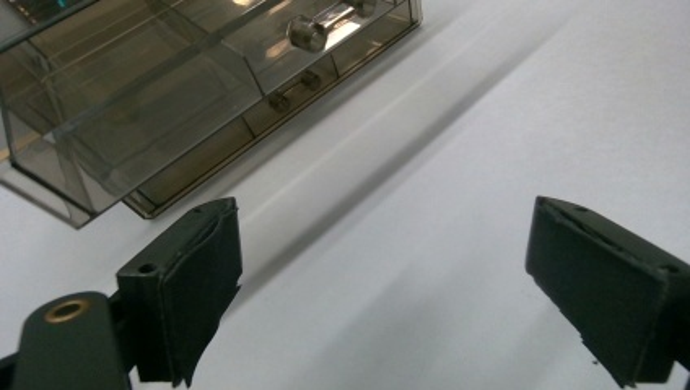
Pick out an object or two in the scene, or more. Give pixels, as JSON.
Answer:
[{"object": "drawer box", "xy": [163, 90]}]

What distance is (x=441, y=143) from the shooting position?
0.633ft

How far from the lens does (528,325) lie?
5.10 inches

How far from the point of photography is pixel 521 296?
13.6cm

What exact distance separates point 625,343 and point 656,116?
6.16 inches

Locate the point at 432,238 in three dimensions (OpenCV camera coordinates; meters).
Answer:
(0.039, 0.019, 0.161)

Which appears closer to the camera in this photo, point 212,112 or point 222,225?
point 222,225

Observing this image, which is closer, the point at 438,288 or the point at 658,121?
the point at 438,288

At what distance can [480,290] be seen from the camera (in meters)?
0.14

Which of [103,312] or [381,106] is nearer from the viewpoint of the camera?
[103,312]

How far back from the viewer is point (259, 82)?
134 mm

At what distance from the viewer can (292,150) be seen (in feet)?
0.73

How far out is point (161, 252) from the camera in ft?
0.22

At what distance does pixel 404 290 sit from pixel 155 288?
109mm

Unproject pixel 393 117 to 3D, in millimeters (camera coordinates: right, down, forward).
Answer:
(29, -47, 215)

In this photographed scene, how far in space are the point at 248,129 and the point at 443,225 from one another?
0.14 meters

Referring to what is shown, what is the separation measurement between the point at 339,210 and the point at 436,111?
0.09 m

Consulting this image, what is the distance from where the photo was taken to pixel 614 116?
17.5 cm
